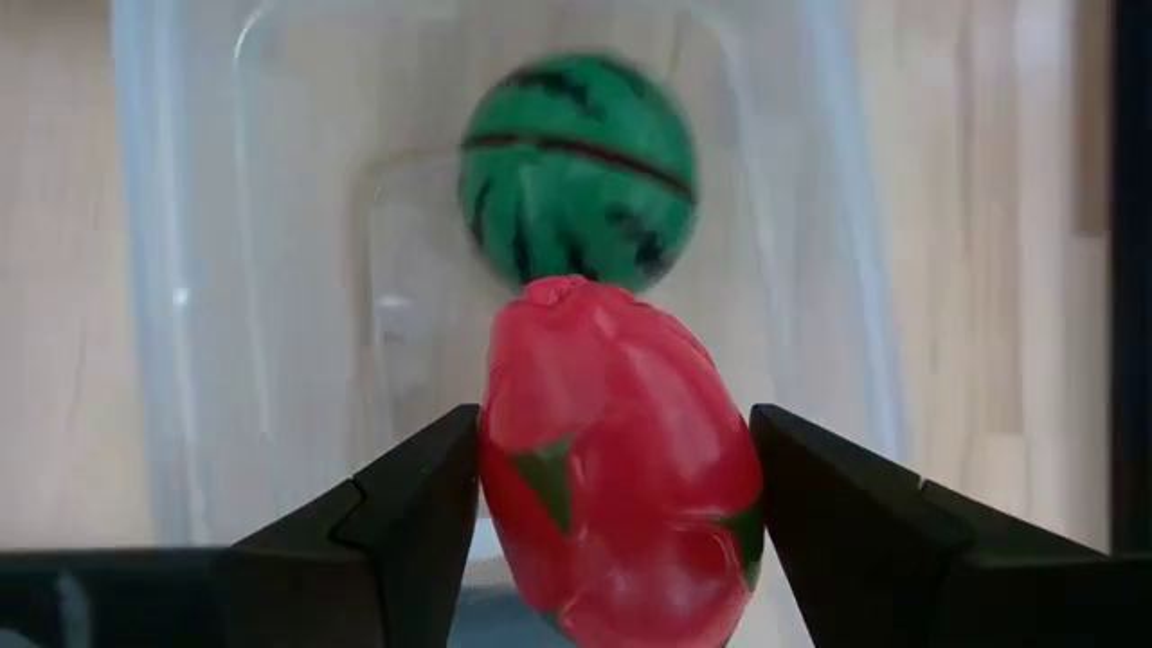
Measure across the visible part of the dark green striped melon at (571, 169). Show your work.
Physical size: about 5.6 cm
Endpoints: (459, 163), (698, 177)
Apparent size = sqrt((698 - 459)^2 + (177 - 163)^2) = 239 px
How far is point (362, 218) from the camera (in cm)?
17.5
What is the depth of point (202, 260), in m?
0.166
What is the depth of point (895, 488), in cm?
7.2
